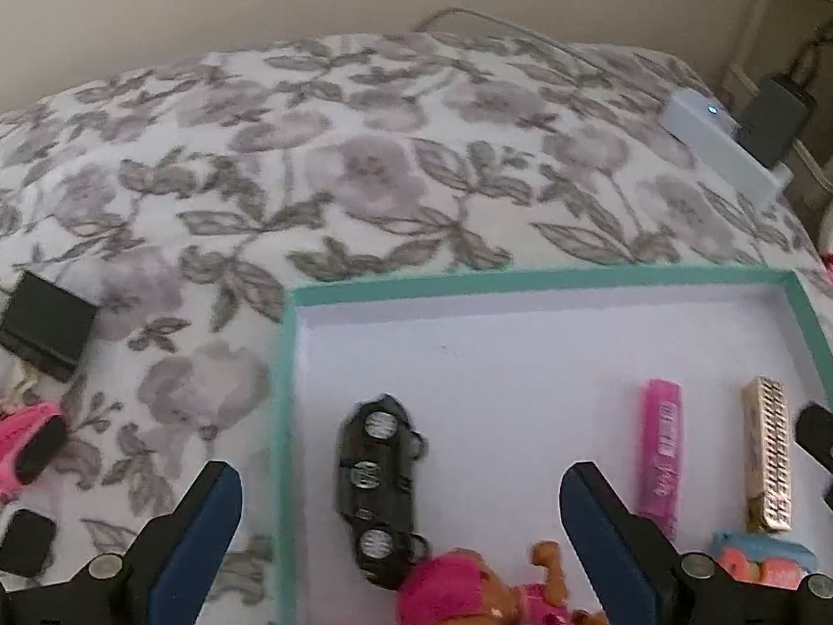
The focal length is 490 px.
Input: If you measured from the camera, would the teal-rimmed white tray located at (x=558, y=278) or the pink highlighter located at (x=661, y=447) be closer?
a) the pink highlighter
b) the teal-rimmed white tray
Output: a
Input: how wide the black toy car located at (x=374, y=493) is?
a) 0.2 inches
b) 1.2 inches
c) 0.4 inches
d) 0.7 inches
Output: b
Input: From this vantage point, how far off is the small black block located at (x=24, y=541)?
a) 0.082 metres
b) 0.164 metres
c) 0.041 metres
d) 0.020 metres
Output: b
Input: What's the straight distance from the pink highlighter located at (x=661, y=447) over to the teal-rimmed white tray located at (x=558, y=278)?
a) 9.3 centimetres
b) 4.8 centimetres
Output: a
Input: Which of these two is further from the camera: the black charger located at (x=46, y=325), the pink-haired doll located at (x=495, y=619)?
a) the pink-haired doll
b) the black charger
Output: b
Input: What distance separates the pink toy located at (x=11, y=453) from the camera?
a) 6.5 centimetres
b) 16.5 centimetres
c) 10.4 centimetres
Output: b
